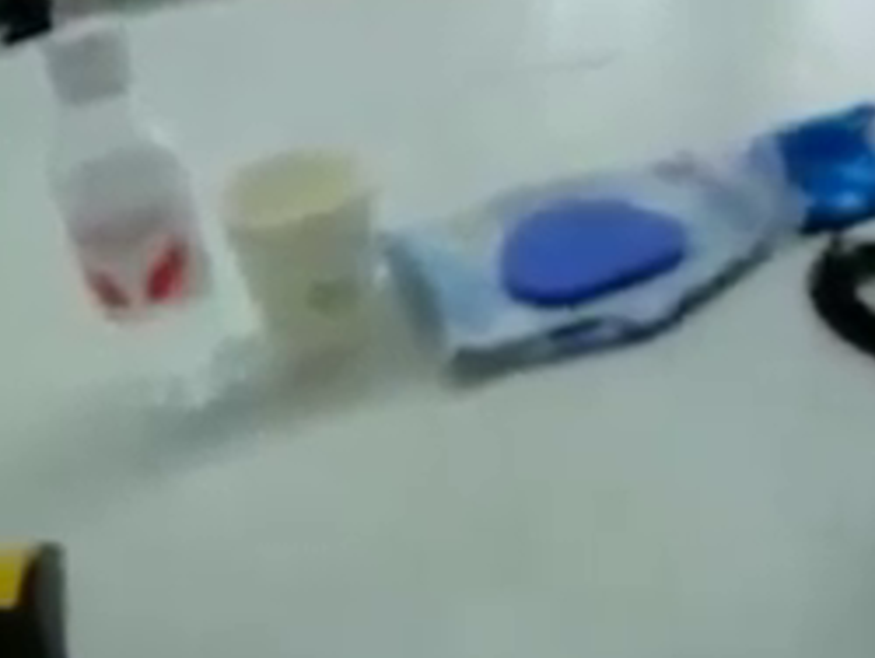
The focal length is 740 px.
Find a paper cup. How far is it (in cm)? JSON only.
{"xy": [295, 208], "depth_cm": 30.8}
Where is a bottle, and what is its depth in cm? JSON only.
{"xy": [124, 194], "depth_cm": 26.2}
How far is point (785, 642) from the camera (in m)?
0.21
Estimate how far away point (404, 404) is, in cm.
32.4
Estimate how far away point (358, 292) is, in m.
0.34
